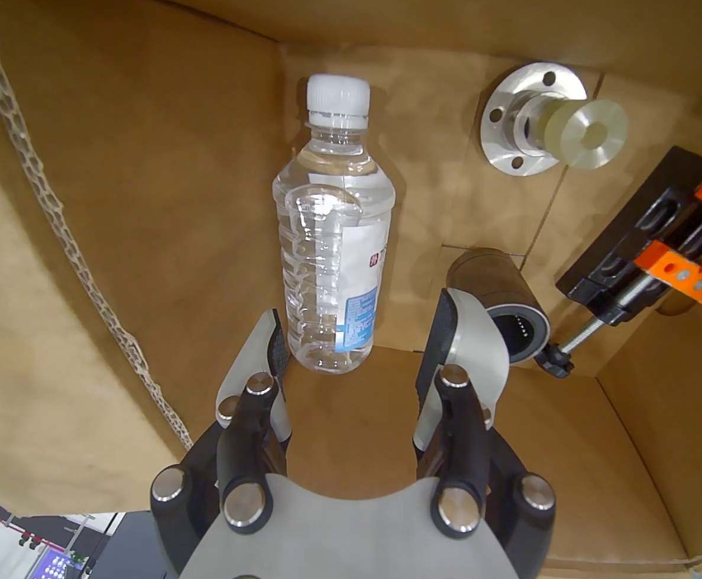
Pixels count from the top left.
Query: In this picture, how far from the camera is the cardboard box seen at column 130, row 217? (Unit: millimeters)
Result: 87 mm, roughly.
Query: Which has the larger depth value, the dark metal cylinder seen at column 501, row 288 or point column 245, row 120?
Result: The farther one is the dark metal cylinder seen at column 501, row 288.
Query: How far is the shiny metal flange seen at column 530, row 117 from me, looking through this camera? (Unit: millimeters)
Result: Estimated at 143 mm.
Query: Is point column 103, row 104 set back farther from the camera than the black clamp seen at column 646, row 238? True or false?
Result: false
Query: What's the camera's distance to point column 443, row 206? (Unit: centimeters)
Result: 19.8 cm from the camera.
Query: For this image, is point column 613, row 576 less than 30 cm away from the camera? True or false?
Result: true
